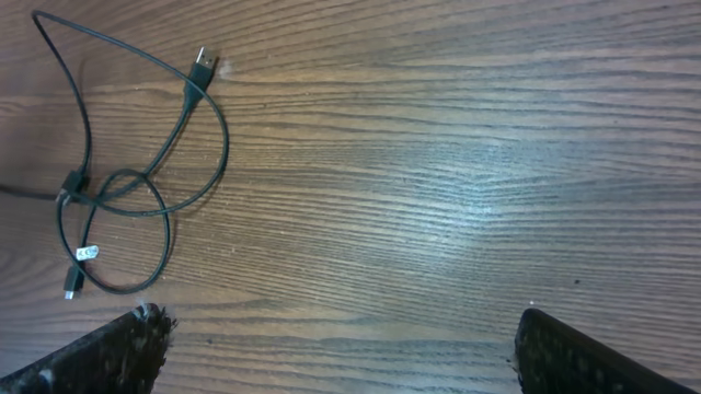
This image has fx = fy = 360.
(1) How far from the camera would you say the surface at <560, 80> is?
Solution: 197 mm
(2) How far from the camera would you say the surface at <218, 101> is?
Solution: 278 mm
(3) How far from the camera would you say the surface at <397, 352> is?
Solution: 211 mm
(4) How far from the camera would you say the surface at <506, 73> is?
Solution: 207 mm
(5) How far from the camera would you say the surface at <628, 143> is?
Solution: 183 mm
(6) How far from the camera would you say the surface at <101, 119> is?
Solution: 323 mm
